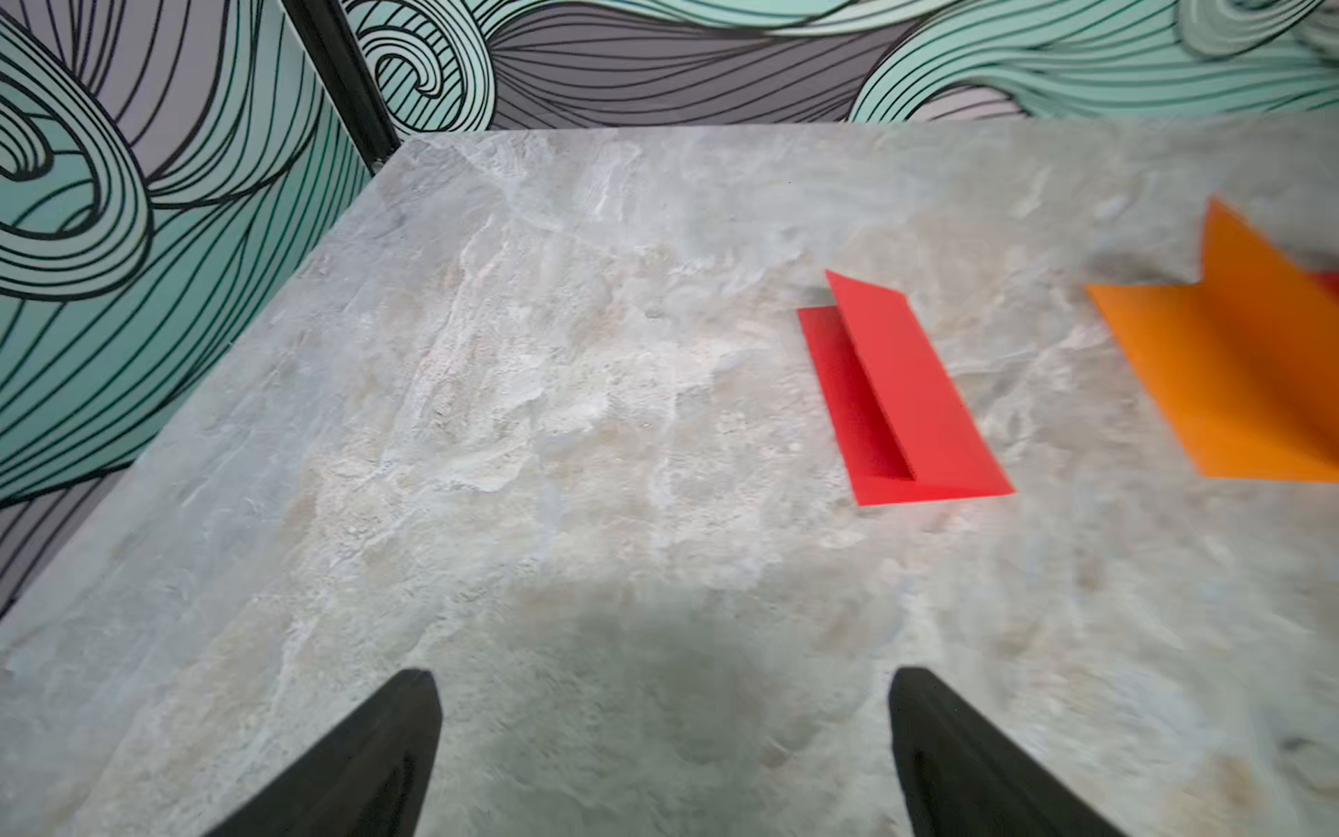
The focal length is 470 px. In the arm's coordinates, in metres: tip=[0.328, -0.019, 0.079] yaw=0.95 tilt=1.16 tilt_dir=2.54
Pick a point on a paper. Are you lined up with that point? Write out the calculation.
Paper: pixel (909, 440)
Going straight down, the gripper lands at: (677, 750)
Offset right in the picture ≈ 0.105 m
Offset up in the picture ≈ 0.103 m
Picture right, in the arm's axes = (cos(yaw), sin(yaw)) = (cos(0.95), sin(0.95)) = (0.582, 0.813)
Picture up, in the arm's axes = (-sin(yaw), cos(yaw)) = (-0.813, 0.582)
Move = offset right * picture right + offset up * picture up = 0.105 * (0.582, 0.813) + 0.103 * (-0.813, 0.582) = (-0.023, 0.145) m
Goal = tip + move = (0.328, -0.019) + (-0.023, 0.145) = (0.305, 0.126) m
Distance to move = sqrt((-0.023)^2 + 0.145^2) = 0.147 m
Lined up (within 0.02 m)? 0.147 >= 0.02, so no
